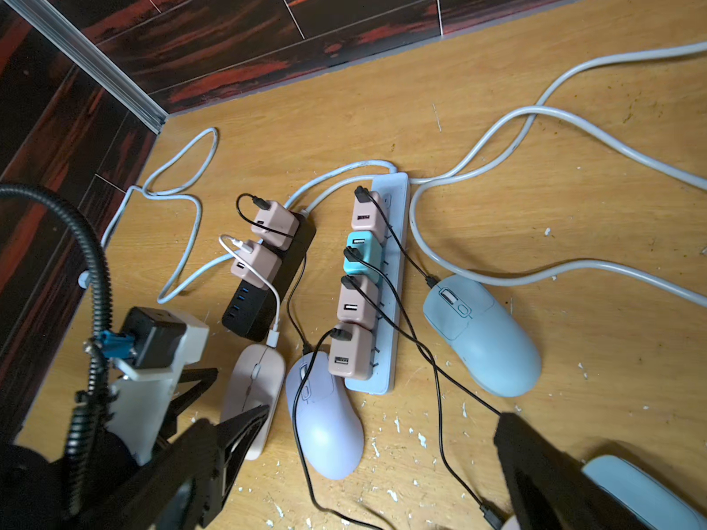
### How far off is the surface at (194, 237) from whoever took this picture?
~48.5 centimeters

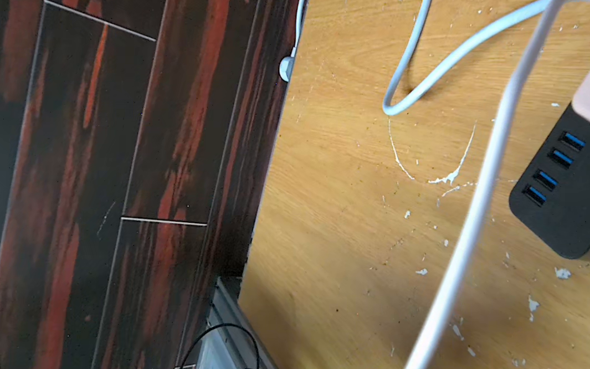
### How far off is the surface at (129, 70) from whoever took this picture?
~52.8 centimeters

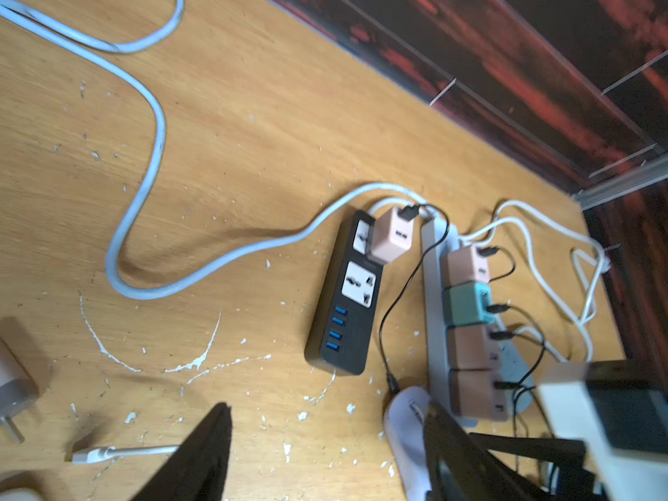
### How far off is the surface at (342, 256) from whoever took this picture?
~28.4 centimeters

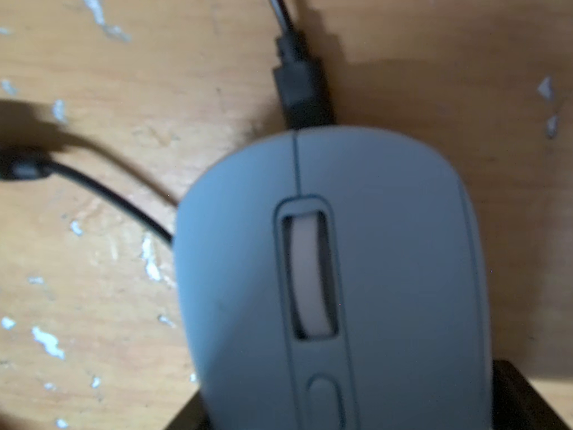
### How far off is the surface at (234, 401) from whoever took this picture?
~7.5 centimeters

